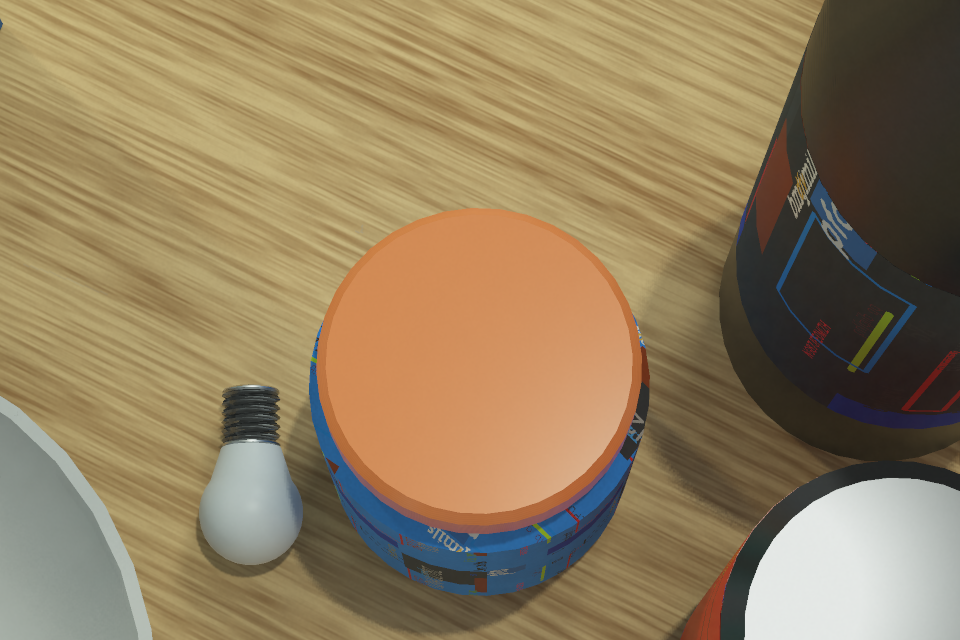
**Report the depth difference of the bulb at <250, 482> with respect to the jar at <479, 399>. [mm] A rough figure will do.**
69

**Report the depth difference of the spot at pixel <445, 102> with respect to the spot at pixel <386, 393>. [mm] A rough figure will do.**
115

**Checking: how far is the spot at pixel <364, 283> from my camera right now? [mm] A rough figure will do.**
463

**How far into the scene is the spot at pixel <535, 312>, counting from the camera? [mm] A rough figure will do.**
461

**i need the depth for the spot at pixel <92, 566>
[mm] A rough figure will do.**
516

**Range to the spot at pixel <402, 426>? [mm] A rough figure will do.**
456

**what is distance of the spot at pixel <737, 541> to the camera
[mm] A rough figure will do.**
546

**How far is the bulb at <250, 482> from the jar at <479, 399>? [mm] A rough figure will do.**
90

